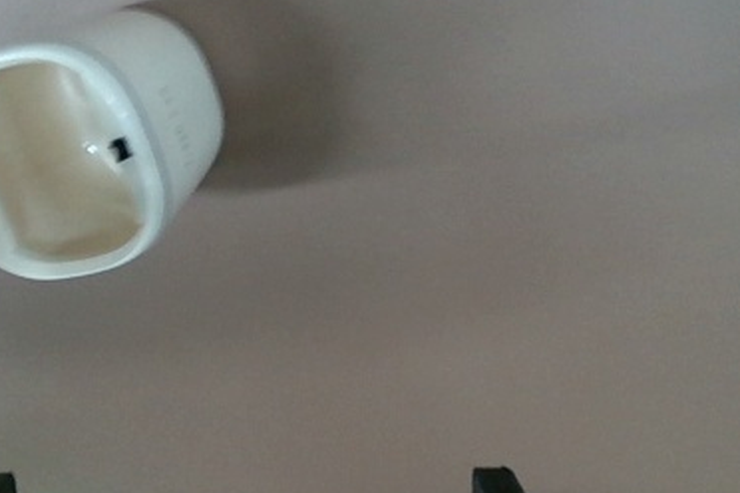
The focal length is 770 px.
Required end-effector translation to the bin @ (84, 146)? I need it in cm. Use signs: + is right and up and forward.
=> [-12.6, +4.4, +32.7]
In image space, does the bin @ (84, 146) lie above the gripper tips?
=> yes
